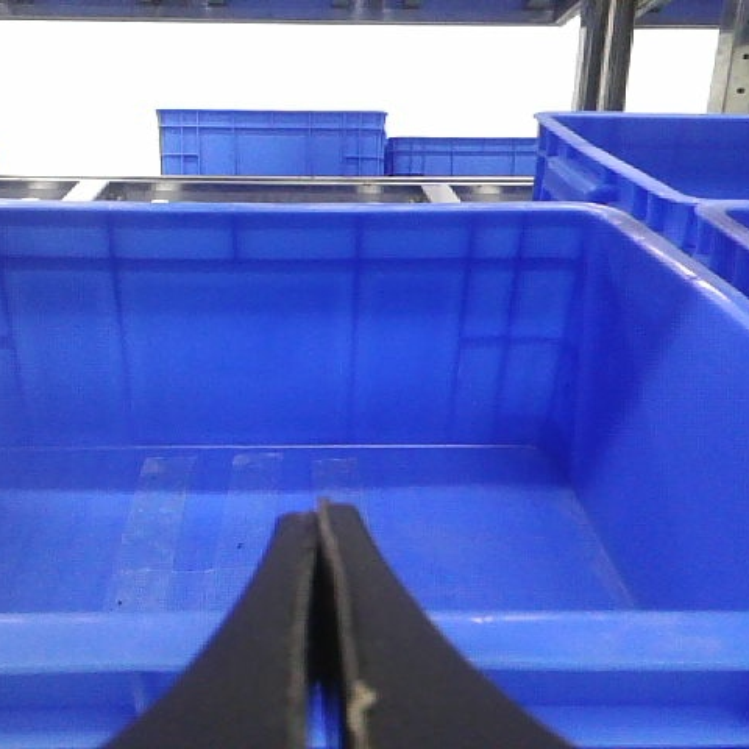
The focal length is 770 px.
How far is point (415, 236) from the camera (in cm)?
43.2
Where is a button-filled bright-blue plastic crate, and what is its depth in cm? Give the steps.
Pixel: (203, 141)
Opposite edges: (161, 142), (384, 144)
Apparent size = √((384 − 161)² + (144 − 142)²) = 223 px
Real size ≈ 41.1 cm
Distance from the camera = focal length × real size ÷ apparent size = 770 × 41.1 ÷ 223 = 141.9 cm
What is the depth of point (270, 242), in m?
0.43
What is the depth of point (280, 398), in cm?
47.5
